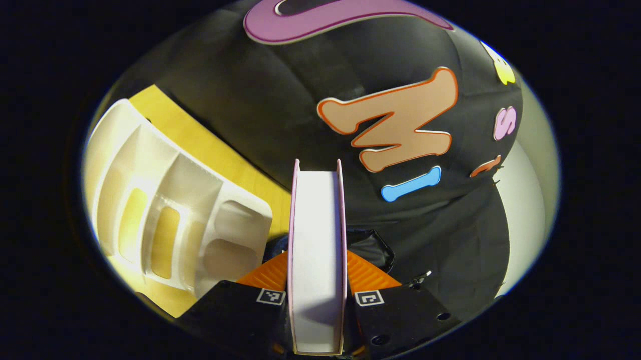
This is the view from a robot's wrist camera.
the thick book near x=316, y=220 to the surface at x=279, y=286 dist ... 6.0 cm
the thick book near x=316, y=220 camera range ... 11.3 cm
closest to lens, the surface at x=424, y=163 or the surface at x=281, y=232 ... The surface at x=424, y=163
